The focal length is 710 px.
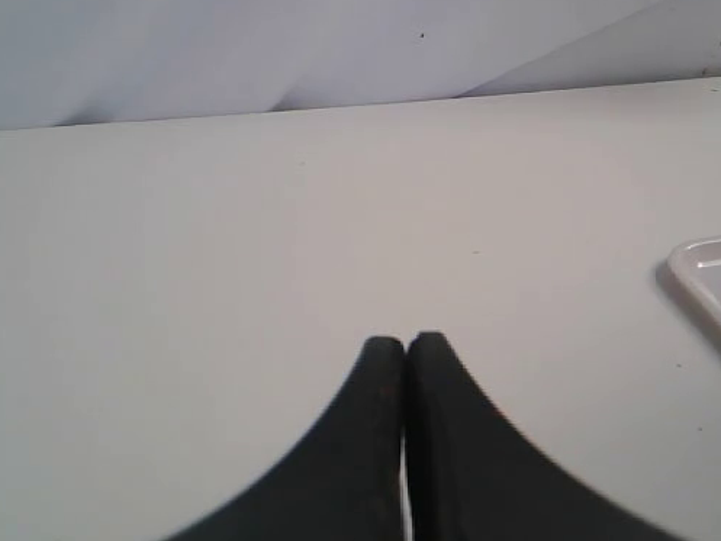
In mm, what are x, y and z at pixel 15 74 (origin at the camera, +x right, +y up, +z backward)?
(-330, 189, -699)

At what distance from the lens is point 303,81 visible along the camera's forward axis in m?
0.709

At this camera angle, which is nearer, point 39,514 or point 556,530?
point 556,530

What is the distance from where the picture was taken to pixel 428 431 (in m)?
0.087

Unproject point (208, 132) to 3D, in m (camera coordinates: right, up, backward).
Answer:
(-0.148, 0.134, -0.696)

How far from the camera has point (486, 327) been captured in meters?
0.419

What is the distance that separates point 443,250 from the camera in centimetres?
49.1

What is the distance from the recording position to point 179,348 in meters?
0.432

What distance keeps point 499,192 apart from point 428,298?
0.144 metres

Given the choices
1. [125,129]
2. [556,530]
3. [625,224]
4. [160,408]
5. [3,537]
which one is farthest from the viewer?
[125,129]

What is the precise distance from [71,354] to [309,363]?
0.144 m

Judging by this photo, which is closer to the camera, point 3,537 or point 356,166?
point 3,537

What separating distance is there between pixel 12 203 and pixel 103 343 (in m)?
0.231

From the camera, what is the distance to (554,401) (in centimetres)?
36.8

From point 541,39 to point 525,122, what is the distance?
9.7cm

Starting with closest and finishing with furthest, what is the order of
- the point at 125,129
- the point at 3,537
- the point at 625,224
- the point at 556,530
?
the point at 556,530
the point at 3,537
the point at 625,224
the point at 125,129

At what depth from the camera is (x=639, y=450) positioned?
0.337m

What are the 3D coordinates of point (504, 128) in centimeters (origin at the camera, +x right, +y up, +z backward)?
(13.3, 13.1, -64.7)

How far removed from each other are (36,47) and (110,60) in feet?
0.215

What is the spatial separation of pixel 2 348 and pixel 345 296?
20.8cm

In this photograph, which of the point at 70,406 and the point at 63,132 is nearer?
the point at 70,406

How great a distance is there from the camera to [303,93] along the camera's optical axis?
2.354ft

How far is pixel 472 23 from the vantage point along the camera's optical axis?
0.672 meters
